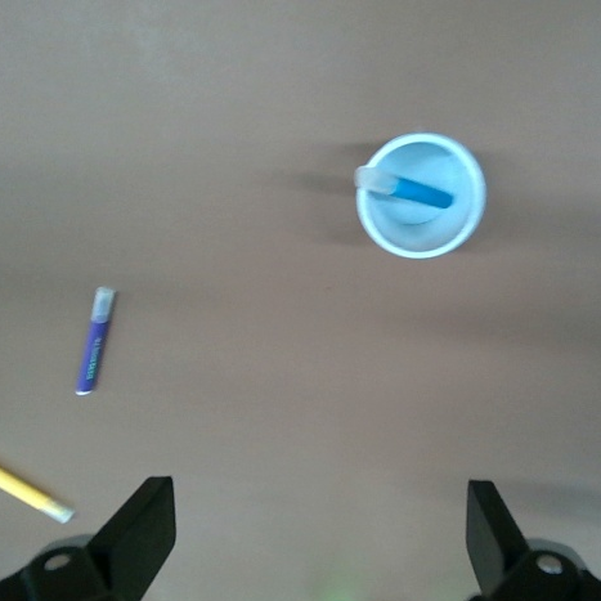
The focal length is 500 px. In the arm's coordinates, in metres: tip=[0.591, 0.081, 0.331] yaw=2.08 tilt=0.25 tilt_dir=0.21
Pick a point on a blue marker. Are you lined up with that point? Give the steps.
Blue marker: at (408, 192)
Spot straight below the gripper: (369, 250)
Gap right in the picture ~ 0.033 m
Gap up in the picture ~ 0.064 m
Picture right, in the arm's axes = (cos(yaw), sin(yaw)) = (cos(2.08), sin(2.08)) = (-0.487, 0.873)
Picture up, in the arm's axes = (-sin(yaw), cos(yaw)) = (-0.873, -0.487)
Move = gap right * picture right + gap up * picture up = 0.033 * (-0.487, 0.873) + 0.064 * (-0.873, -0.487) = (-0.072, -0.002) m
Target = tip + move = (0.591, 0.081) + (-0.072, -0.002) = (0.519, 0.079) m
Distance to move = sqrt((-0.072)**2 + (-0.002)**2) = 0.072 m
Lined up (within 0.02 m)? 0.072 >= 0.02, so no
